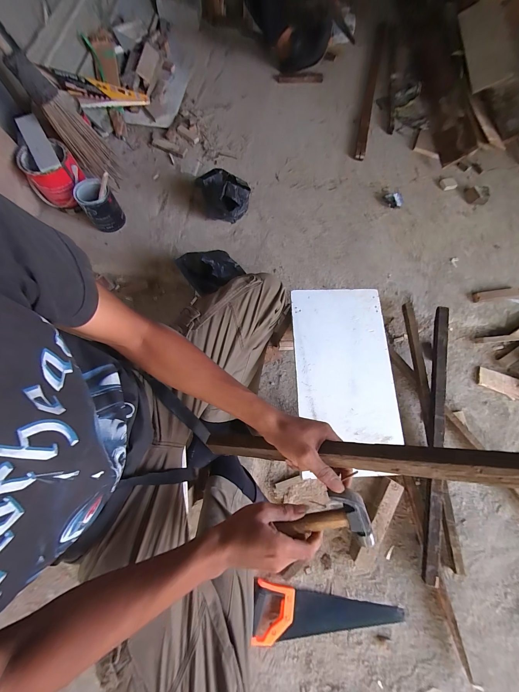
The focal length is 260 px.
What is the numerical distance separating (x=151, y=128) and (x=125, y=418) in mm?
1223

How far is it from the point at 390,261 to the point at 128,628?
1.092 meters

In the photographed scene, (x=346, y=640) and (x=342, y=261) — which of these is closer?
(x=346, y=640)

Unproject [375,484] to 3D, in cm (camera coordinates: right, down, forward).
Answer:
(33.9, 40.4, 75.0)

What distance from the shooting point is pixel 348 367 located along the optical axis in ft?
1.947

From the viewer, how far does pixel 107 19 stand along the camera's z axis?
3.377 ft

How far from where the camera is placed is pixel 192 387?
0.381 meters

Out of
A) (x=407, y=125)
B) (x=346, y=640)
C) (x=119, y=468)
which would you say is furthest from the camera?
(x=407, y=125)

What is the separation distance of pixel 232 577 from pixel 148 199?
3.751 ft

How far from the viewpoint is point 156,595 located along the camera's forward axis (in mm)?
308

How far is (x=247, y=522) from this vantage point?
35.1 cm

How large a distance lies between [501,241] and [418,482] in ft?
3.164

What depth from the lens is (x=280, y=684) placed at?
63.2 cm

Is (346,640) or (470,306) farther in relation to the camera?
(470,306)

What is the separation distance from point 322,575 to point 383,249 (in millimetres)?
1056

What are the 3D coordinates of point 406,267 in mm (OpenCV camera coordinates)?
(531, -284, 929)

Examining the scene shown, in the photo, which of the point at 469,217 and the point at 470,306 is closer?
the point at 470,306

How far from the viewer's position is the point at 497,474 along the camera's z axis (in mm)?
258

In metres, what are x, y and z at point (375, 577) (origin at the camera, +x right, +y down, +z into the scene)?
(0.318, 0.634, 0.703)

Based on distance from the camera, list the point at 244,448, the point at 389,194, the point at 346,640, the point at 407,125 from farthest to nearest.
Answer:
1. the point at 407,125
2. the point at 389,194
3. the point at 346,640
4. the point at 244,448

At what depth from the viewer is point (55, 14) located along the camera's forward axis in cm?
89.2

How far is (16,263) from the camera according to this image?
19.7 centimetres

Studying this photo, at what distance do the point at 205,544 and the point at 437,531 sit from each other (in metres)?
0.687
